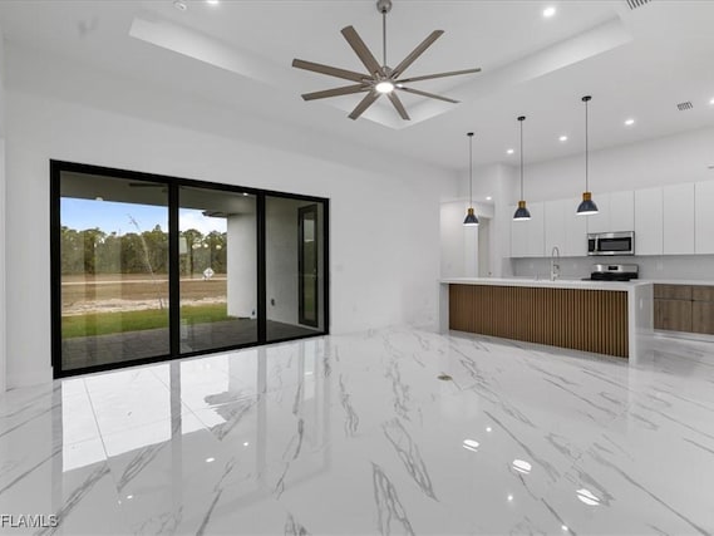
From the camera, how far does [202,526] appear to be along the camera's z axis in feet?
5.63

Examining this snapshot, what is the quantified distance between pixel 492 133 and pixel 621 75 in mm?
1953

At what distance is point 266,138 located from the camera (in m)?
5.42

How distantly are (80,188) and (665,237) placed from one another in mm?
7898

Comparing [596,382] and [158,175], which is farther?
[158,175]

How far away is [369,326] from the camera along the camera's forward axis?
662 centimetres

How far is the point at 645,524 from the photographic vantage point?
161 centimetres

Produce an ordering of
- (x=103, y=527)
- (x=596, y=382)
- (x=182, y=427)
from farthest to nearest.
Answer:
(x=596, y=382)
(x=182, y=427)
(x=103, y=527)

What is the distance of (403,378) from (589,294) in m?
2.75

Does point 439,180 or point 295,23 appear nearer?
point 295,23

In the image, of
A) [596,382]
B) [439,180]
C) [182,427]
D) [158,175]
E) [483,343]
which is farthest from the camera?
[439,180]

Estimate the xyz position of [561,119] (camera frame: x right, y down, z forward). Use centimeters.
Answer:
(284, -205, 518)

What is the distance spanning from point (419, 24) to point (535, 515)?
3967 mm

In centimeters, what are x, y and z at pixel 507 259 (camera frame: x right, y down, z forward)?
(307, -18, 765)

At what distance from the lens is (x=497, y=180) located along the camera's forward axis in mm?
7426

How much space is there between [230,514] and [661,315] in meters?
6.62

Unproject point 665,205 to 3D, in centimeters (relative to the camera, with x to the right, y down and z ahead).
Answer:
(478, -97, 571)

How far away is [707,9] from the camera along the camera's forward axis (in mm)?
2960

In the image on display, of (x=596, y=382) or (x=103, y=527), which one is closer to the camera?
(x=103, y=527)

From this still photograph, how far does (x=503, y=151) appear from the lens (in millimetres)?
6678

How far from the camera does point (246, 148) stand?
17.2ft

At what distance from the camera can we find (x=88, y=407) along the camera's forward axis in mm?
3186

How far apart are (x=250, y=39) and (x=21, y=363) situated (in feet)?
12.6
